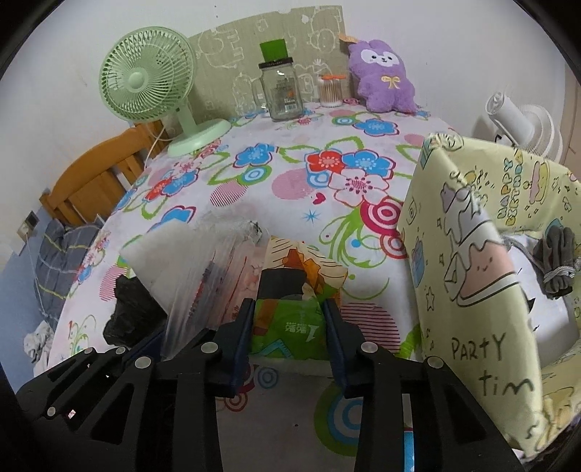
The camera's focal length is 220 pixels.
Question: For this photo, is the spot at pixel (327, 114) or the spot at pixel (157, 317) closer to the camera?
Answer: spot at pixel (157, 317)

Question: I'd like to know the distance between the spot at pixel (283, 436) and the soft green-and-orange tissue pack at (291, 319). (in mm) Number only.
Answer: 84

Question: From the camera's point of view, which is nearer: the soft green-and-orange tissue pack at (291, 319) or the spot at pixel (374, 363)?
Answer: spot at pixel (374, 363)

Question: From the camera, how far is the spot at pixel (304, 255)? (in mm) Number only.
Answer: 125

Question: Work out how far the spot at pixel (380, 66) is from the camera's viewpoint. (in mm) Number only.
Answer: 328

